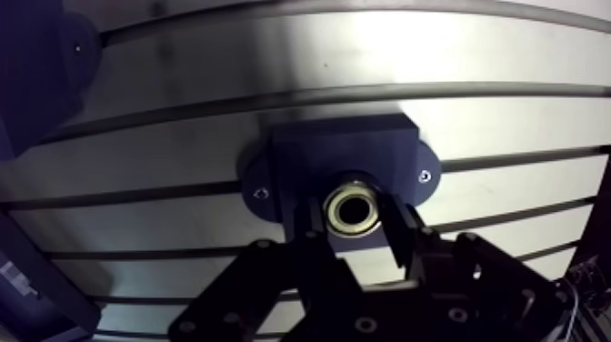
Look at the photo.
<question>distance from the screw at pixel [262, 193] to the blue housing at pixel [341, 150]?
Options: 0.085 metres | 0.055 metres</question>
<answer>0.055 metres</answer>
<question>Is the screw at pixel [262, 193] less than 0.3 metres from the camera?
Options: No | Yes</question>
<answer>Yes</answer>
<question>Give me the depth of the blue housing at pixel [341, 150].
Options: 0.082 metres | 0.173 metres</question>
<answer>0.173 metres</answer>
